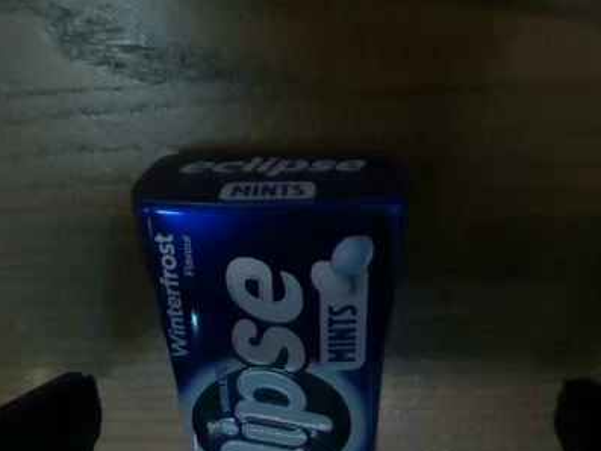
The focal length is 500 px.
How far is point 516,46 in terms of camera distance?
0.258 ft

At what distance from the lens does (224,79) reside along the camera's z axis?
83mm

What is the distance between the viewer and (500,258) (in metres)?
0.095

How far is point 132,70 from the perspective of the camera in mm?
83

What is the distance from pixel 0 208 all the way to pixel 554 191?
10.2 centimetres

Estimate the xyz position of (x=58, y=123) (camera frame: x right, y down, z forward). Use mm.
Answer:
(-41, -18, 88)

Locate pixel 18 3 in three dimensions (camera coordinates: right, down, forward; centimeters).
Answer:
(-4.4, -3.5, 8.0)

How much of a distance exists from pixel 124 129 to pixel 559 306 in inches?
3.57

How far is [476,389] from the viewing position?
0.109 meters

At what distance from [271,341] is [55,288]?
0.170ft

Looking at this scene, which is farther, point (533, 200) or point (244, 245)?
point (533, 200)

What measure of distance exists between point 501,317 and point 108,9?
9.2cm

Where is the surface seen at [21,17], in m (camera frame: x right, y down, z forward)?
(-0.044, -0.033, 0.081)

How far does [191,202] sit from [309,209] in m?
0.016

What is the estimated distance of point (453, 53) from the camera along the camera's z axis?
0.080 m

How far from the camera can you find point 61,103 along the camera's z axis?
0.283 feet

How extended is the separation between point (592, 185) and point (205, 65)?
72 mm

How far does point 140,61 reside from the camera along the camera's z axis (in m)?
0.083

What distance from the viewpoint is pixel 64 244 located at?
0.319 feet
